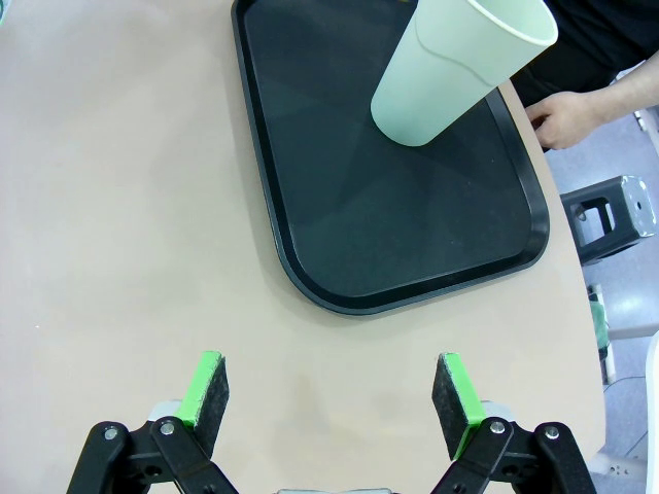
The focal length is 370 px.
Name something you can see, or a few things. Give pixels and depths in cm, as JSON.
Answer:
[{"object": "tumbler", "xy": [453, 67], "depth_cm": 20.6}]

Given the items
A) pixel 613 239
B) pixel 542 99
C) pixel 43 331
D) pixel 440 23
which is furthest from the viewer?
pixel 613 239

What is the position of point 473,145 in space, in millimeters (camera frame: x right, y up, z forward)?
(139, 108, 336)

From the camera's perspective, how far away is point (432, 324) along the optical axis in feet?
0.950

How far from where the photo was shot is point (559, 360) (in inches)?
12.33

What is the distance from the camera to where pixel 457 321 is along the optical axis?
0.295 meters

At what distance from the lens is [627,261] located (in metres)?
1.548

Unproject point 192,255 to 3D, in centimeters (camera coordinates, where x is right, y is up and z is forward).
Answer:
(-10.1, 0.0, 25.8)

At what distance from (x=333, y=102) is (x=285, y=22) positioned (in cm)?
10.9

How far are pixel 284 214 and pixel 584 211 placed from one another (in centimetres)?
167.5

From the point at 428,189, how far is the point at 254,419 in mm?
232

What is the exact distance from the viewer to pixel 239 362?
0.250 m

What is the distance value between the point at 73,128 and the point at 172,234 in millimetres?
141

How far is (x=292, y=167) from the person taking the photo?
0.942 feet

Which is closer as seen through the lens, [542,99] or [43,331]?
[43,331]

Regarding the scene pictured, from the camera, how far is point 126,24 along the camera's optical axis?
28.5cm

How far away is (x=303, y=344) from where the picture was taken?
0.264m
